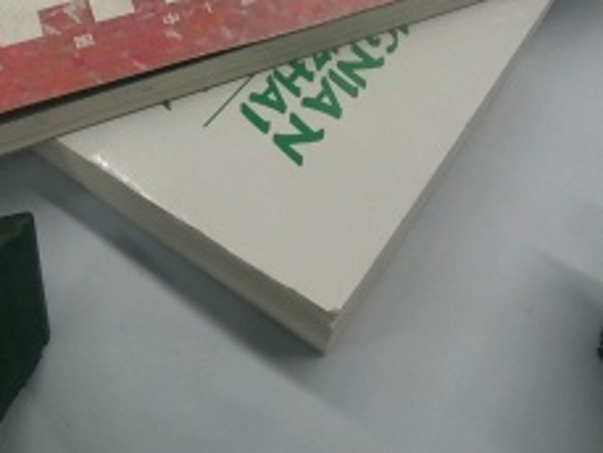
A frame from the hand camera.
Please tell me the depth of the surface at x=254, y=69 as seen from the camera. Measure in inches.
3.7 inches.
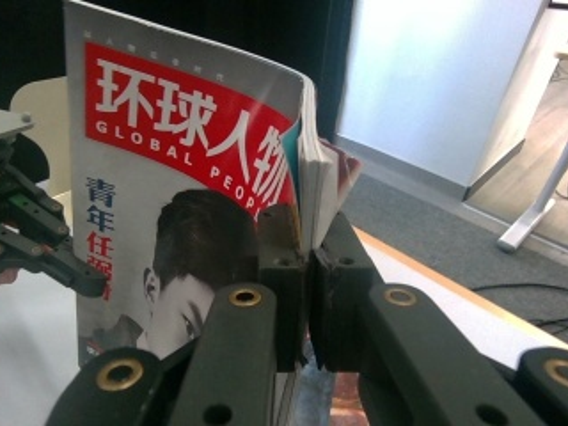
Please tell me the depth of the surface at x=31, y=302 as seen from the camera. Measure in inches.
16.1 inches.
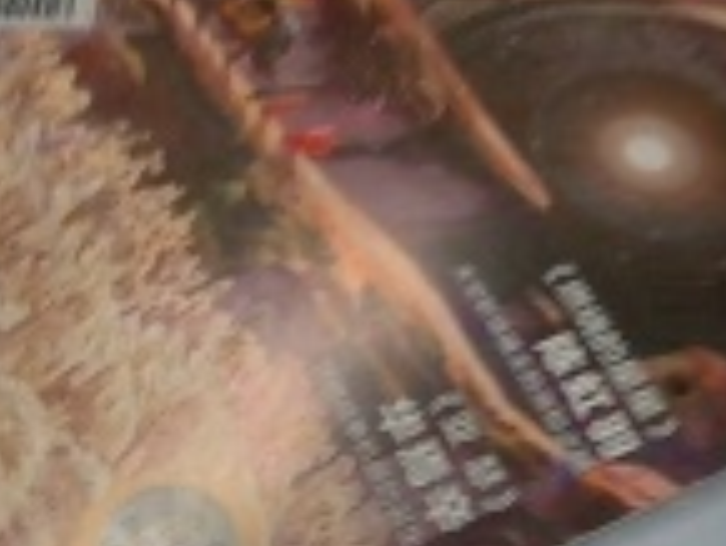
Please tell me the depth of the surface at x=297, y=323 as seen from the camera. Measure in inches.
8.0 inches.
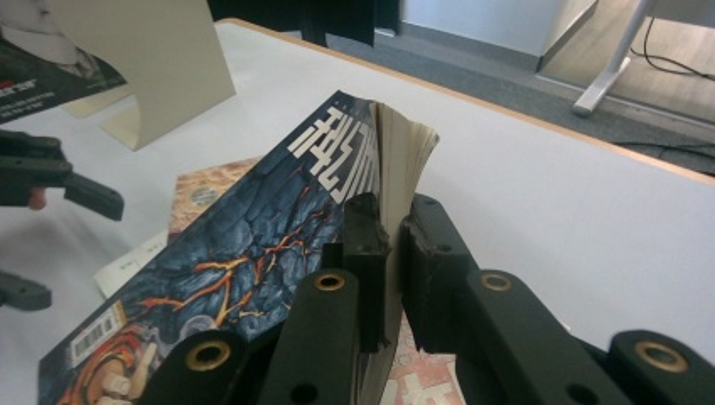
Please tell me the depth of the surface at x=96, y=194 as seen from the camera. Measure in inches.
10.3 inches.
